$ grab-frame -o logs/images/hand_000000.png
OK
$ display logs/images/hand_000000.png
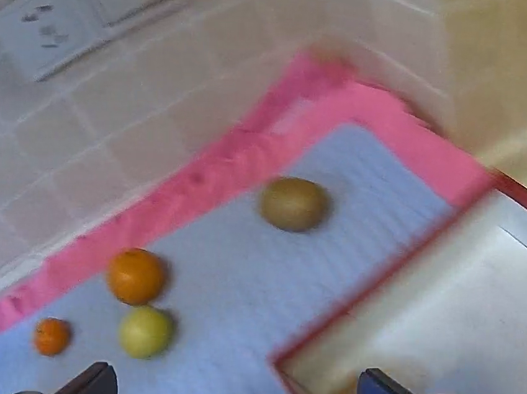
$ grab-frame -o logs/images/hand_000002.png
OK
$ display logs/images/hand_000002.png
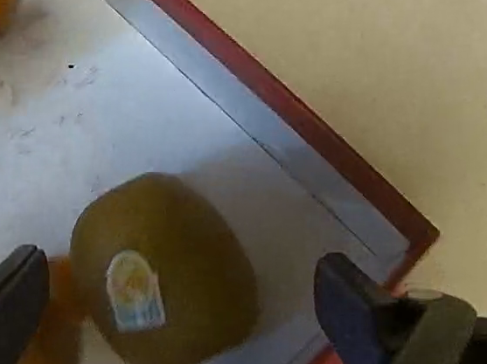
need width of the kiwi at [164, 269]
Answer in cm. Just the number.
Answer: 5
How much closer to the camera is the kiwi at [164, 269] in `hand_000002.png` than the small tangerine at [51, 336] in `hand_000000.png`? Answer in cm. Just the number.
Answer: 26
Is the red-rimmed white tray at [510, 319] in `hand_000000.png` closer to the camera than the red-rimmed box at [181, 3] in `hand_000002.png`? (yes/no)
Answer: No.
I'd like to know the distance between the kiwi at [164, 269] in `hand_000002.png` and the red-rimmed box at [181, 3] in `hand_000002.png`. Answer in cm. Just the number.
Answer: 9
